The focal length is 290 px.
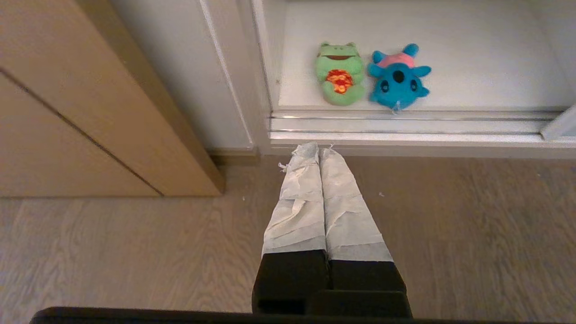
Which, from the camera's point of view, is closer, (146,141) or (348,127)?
(146,141)

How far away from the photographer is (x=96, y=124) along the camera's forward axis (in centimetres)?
45.3

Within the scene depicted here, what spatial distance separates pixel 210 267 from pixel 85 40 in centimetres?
55.7

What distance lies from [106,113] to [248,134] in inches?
13.48

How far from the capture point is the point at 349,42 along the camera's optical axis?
87.9 centimetres

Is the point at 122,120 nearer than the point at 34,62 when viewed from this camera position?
No

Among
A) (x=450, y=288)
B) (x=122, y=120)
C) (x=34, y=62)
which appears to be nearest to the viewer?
(x=34, y=62)

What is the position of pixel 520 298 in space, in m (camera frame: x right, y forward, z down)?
(0.517, 0.638, 0.296)

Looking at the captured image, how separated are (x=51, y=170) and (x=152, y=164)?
233 mm

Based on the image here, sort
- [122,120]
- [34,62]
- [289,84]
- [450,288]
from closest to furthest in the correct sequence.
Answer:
[34,62] < [122,120] < [450,288] < [289,84]

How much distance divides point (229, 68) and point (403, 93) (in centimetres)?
43.0

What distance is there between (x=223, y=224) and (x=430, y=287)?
518 millimetres

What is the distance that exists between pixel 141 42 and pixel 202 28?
102mm

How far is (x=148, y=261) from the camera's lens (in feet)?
2.375

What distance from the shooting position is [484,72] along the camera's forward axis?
80.9 cm

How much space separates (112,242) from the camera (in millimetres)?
748

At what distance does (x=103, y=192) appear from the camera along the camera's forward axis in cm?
73.5

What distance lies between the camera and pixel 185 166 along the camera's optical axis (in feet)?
1.932

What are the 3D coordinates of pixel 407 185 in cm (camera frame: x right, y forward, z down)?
(31.8, 77.0, 5.3)

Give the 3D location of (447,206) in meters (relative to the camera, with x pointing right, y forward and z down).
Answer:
(0.406, 0.739, 0.106)

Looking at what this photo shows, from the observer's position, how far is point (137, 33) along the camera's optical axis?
43.1cm

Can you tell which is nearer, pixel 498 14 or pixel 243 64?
pixel 243 64

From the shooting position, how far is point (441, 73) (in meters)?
0.816
